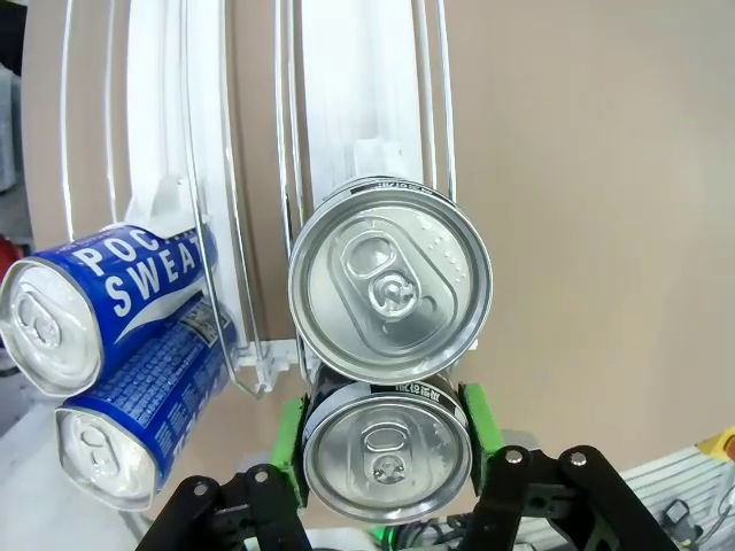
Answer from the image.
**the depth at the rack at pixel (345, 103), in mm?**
220 mm

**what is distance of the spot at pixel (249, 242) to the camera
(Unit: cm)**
24.1 cm

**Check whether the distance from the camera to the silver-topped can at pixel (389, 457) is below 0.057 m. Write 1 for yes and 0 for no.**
0

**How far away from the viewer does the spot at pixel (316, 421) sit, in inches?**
4.7 in

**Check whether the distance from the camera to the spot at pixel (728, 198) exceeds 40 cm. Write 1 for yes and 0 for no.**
0

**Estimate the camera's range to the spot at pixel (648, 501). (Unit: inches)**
20.8 in

